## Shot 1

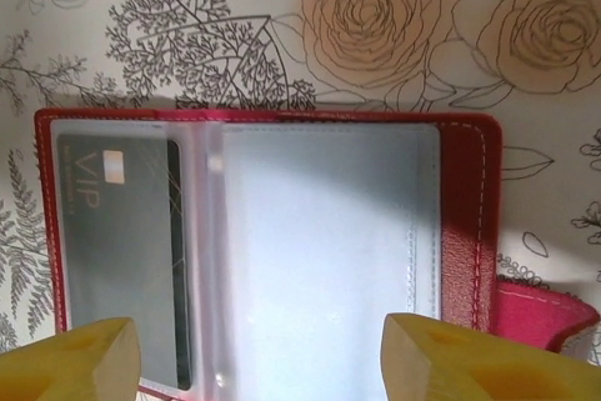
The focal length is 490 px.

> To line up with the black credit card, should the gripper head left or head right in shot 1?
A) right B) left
B
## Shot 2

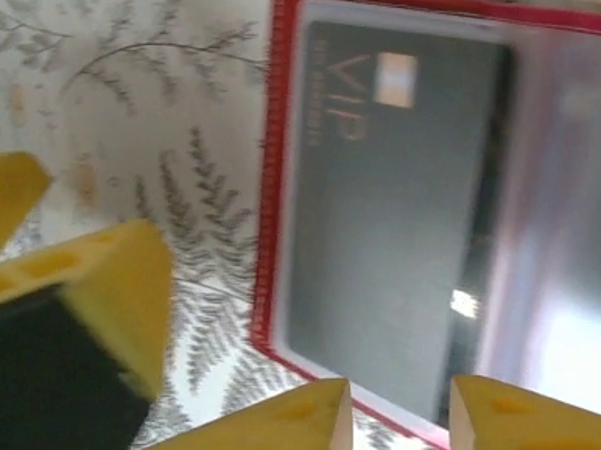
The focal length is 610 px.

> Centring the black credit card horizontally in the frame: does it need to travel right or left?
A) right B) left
B
